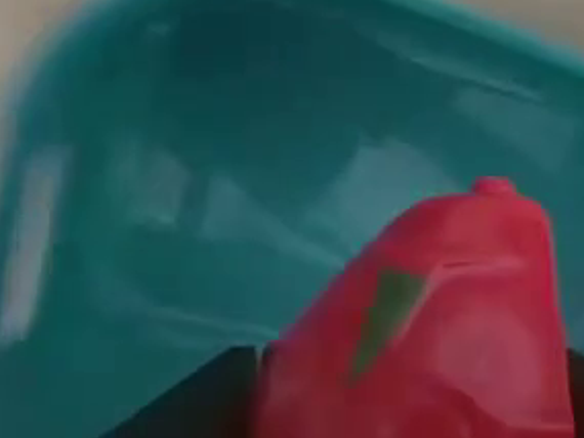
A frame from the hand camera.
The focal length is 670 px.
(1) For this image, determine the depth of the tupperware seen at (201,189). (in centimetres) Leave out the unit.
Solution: 13.8
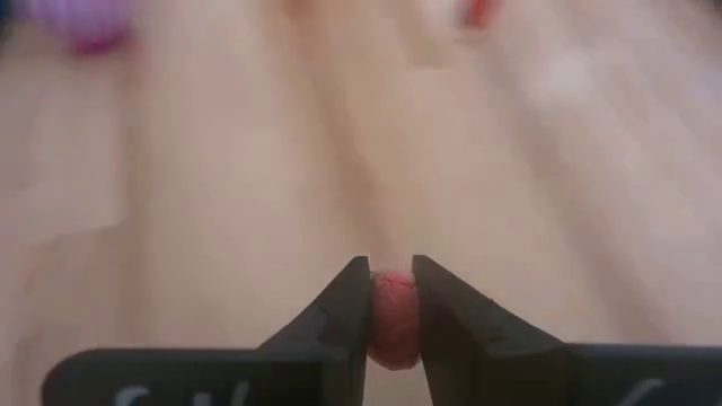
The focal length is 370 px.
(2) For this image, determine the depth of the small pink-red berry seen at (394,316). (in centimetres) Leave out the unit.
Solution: 8.9
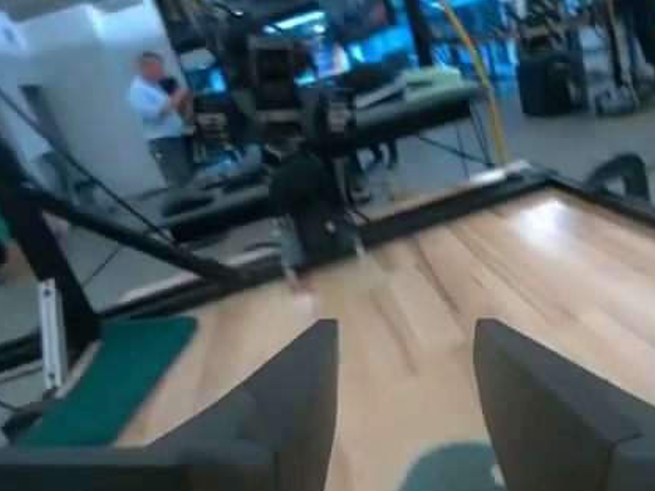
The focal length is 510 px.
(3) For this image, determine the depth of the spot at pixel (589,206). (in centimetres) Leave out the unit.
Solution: 64.4
